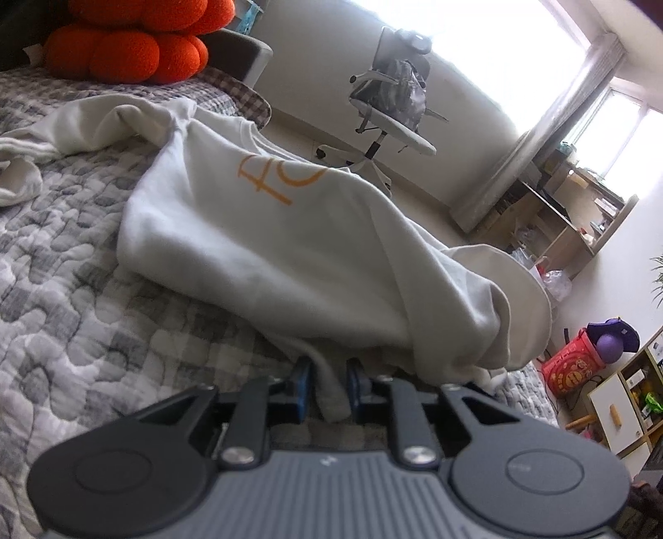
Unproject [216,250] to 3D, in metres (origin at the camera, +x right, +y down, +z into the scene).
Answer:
(-0.057, -0.022, 0.150)

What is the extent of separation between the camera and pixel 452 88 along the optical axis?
1806 mm

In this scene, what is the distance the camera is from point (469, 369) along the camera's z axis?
6.80 inches

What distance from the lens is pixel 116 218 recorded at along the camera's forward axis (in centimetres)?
15.6

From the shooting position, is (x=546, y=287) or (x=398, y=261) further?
(x=546, y=287)

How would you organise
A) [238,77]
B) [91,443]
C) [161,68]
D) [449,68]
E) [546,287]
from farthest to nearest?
[449,68], [546,287], [238,77], [161,68], [91,443]

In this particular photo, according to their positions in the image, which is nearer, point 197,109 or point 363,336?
point 363,336

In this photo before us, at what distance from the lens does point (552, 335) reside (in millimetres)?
1635

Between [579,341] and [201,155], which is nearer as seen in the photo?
[201,155]

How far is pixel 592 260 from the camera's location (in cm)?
152.3

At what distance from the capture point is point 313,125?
2028mm

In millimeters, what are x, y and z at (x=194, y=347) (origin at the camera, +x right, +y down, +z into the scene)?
(-64, 26, 137)

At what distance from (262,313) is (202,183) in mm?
128

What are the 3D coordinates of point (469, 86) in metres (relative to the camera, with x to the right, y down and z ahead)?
(1.063, -1.561, 1.777)

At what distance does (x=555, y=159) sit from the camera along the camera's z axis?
196.8cm

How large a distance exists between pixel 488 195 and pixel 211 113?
93.18 inches

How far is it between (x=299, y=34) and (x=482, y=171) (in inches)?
70.57

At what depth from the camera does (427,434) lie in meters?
0.067

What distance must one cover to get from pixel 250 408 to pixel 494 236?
2575 millimetres

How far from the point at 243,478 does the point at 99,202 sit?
0.193 m

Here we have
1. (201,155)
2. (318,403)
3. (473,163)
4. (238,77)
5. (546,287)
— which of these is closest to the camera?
(318,403)

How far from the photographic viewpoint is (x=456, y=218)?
234.2 centimetres

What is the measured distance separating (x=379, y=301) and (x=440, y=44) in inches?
96.65
